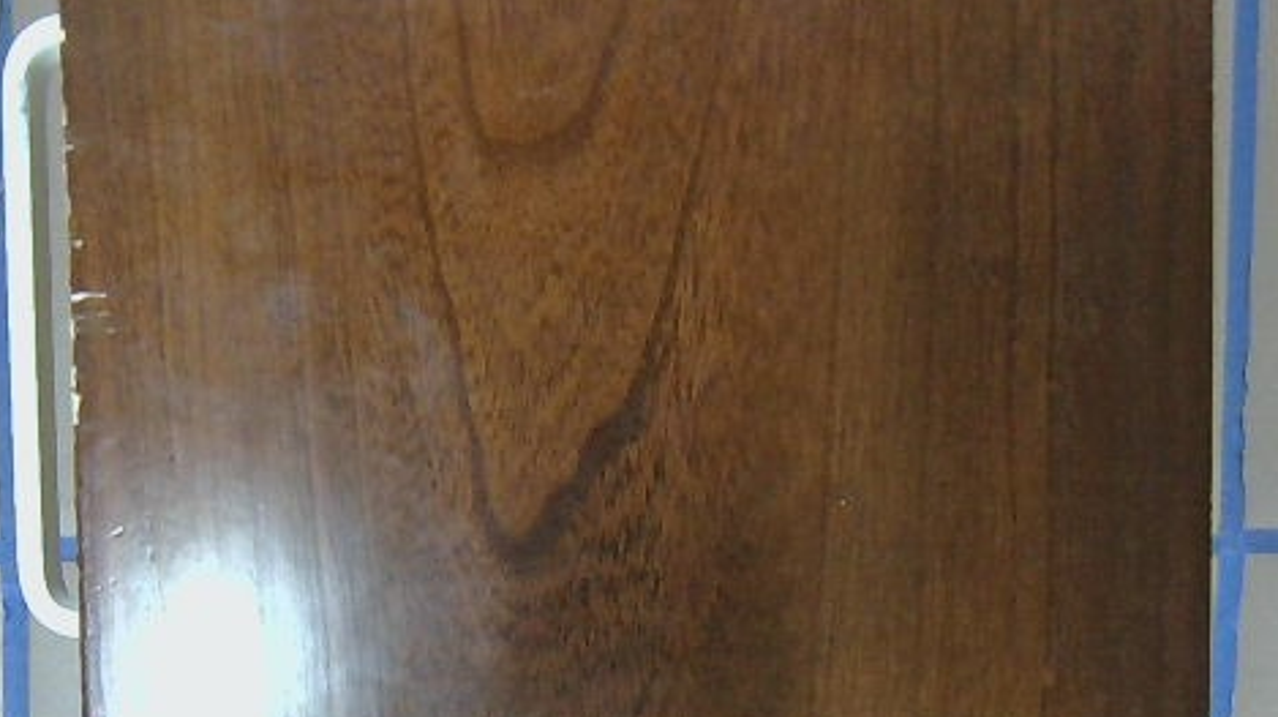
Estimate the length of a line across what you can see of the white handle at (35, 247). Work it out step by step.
True size ≈ 17.2 cm
Endpoints: (29, 26), (46, 625)
Apparent size = √((46 - 29)² + (625 - 26)²) = 599 px
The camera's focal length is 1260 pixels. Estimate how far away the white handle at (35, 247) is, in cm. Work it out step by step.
Depth = focal length · true size / apparent size = 1260 · 17.2 / 599 = 36.2 cm
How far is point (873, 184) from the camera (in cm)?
28.7
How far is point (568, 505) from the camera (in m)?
0.290
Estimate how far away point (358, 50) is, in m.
0.283
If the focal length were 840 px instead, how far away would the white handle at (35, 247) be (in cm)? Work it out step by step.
Depth = focal length · true size / apparent size = 840 · 17.2 / 599 = 24.1 cm
